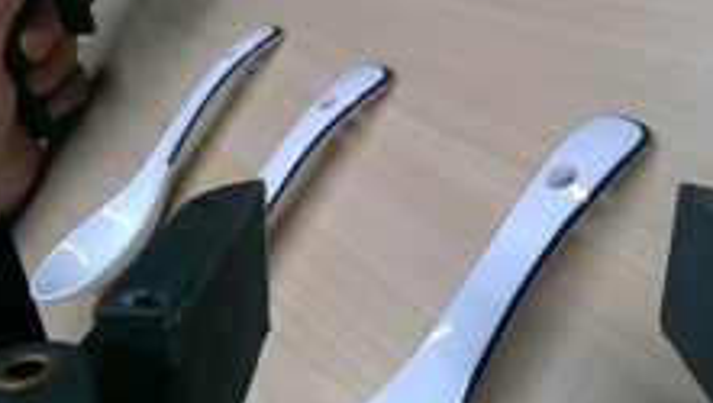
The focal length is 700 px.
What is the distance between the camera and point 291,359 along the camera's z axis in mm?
183

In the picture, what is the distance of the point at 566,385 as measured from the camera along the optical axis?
0.423 feet

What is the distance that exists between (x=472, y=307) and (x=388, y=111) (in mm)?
81

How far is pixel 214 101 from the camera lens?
28.2cm

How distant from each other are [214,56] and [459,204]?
17.2 cm

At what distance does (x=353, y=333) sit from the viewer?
17.2 cm

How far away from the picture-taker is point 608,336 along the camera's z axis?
0.418 feet

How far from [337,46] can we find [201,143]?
0.228 feet

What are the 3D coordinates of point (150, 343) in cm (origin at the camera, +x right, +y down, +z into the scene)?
(-1.9, 1.3, 6.8)

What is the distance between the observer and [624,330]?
4.96 inches

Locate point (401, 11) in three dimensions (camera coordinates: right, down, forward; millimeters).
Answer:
(15, -61, 221)

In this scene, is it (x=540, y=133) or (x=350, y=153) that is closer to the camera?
(x=540, y=133)

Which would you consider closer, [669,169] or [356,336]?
[669,169]

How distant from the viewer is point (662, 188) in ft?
0.436

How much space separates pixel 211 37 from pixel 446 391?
225 mm

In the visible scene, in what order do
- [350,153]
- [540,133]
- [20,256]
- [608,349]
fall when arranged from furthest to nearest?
1. [20,256]
2. [350,153]
3. [540,133]
4. [608,349]

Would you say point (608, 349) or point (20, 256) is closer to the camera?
point (608, 349)

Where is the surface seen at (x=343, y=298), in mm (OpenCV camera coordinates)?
(-3, 24, 180)

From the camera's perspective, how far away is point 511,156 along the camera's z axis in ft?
0.535

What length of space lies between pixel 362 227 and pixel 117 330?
0.122 m

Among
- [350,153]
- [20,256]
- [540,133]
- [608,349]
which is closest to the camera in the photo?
[608,349]

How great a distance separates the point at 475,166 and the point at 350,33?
3.45 inches

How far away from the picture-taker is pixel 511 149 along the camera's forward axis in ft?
0.537
